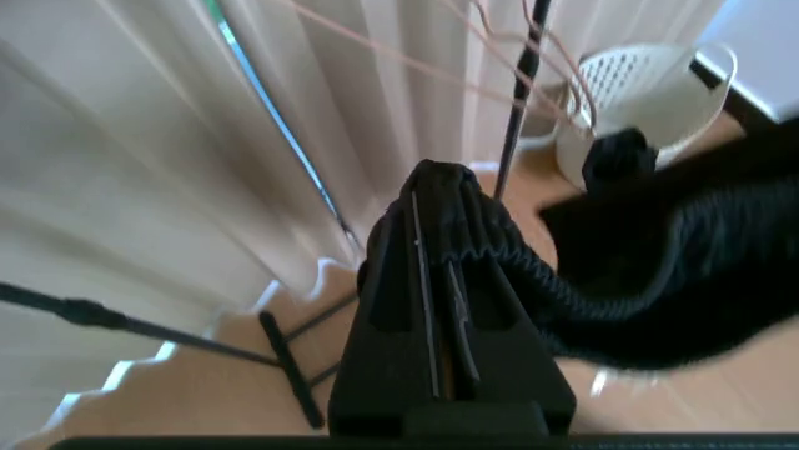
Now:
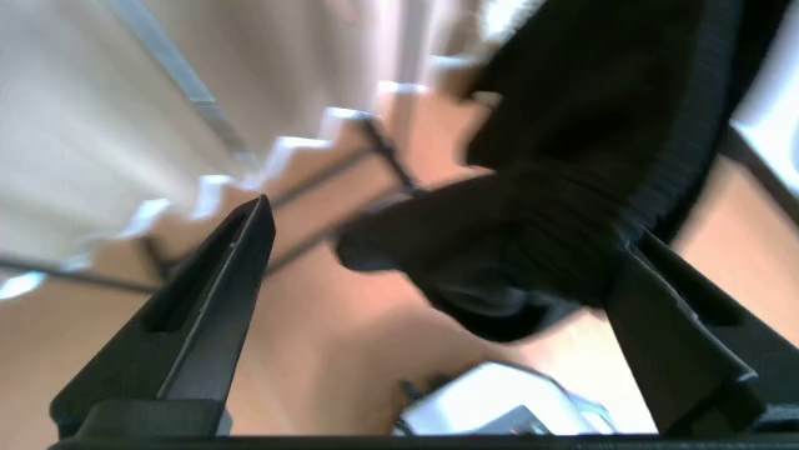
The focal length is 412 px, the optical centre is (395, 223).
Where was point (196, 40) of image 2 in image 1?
[328, 152]
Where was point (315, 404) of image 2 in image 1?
out of view
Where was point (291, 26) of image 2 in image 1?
[399, 131]
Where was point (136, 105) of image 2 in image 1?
[276, 204]
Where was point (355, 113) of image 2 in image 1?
hidden
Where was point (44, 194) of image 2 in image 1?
[198, 278]
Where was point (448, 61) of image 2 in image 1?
[529, 139]
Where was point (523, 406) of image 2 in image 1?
out of view
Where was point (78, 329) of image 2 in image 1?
[208, 393]
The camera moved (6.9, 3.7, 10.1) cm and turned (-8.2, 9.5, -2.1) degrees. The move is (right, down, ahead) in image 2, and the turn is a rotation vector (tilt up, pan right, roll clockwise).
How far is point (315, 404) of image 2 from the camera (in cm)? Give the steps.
In image 1: out of view, so can't triangulate
Depth ≈ 110.8 cm
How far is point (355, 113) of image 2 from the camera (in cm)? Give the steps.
In image 1: hidden, so can't triangulate
Depth ≈ 133.9 cm
